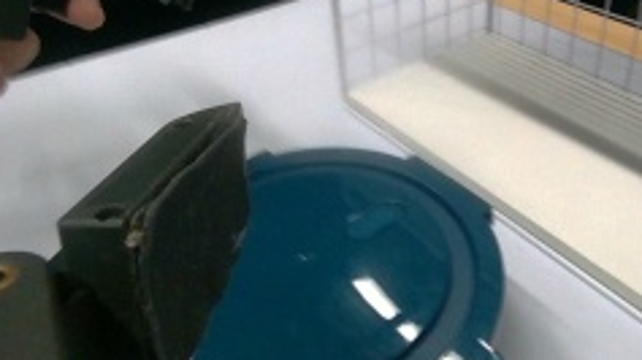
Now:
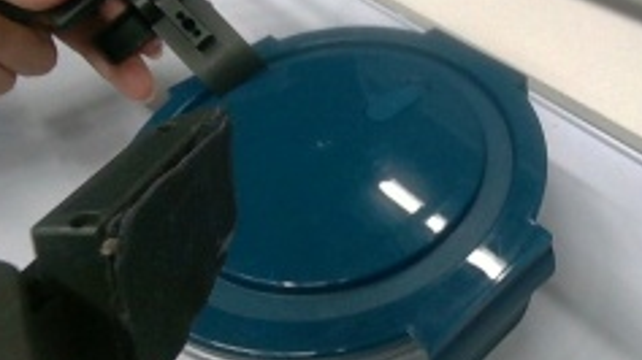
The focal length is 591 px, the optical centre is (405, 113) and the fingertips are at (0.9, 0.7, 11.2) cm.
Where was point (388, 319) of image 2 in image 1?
out of view
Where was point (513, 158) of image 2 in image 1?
[474, 283]
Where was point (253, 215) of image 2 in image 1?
[236, 319]
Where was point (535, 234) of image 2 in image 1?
[488, 356]
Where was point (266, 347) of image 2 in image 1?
out of view
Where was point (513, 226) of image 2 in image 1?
[469, 347]
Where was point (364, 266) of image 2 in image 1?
out of view
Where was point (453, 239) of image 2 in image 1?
[418, 353]
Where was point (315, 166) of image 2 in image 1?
[297, 277]
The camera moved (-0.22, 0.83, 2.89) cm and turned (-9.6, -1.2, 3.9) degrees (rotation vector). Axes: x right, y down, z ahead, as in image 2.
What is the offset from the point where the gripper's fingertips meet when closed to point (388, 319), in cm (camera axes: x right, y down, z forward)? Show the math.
In image 1: out of view, so can't triangulate
Depth ~ 15.1 cm
Right of the camera = (x - centre x) * depth / focal length = (388 - 405) * 15.1 / 591 = -0.4 cm
Down from the camera = (y - centre y) * depth / focal length = (319 - 113) * 15.1 / 591 = 5.3 cm
Offset = (right, down, depth) - fingertips = (-0.4, 5.3, 15.1) - (0.9, 0.7, 11.2) = (-1.3, 4.6, 3.9) cm
Would closing now pinch that exact spot? no
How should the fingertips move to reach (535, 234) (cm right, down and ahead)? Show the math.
In image 1: (488, 356)
Lens distortion: small, but the point shifts too little to triangulate reliably
Depth ~ 16.6 cm
Right of the camera = (x - centre x) * depth / focal length = (535 - 405) * 16.6 / 591 = 3.7 cm
Down from the camera = (y - centre y) * depth / focal length = (234 - 113) * 16.6 / 591 = 3.4 cm
Offset = (right, down, depth) - fingertips = (3.7, 3.4, 16.6) - (0.9, 0.7, 11.2) = (2.8, 2.7, 5.4) cm
Would closing now pinch that exact spot? no
